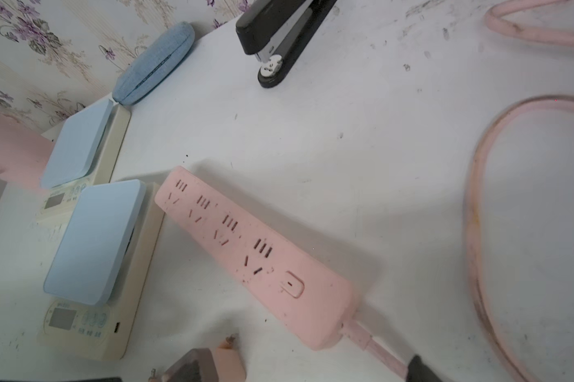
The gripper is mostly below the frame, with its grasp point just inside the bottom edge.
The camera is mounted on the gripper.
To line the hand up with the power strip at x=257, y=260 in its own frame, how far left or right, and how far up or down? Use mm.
Aligning the claw with the power strip at x=257, y=260 in the gripper's own frame takes 32 millimetres left and 24 millimetres down.
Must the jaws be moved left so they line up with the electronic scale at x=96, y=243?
yes
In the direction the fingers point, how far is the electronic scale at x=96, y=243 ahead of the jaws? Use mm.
Roughly 189 millimetres.
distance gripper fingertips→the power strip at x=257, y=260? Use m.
About 0.113 metres straight-line.
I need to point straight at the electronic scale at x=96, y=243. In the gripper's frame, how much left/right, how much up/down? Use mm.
It's 220 millimetres left and 60 millimetres down in the gripper's frame.
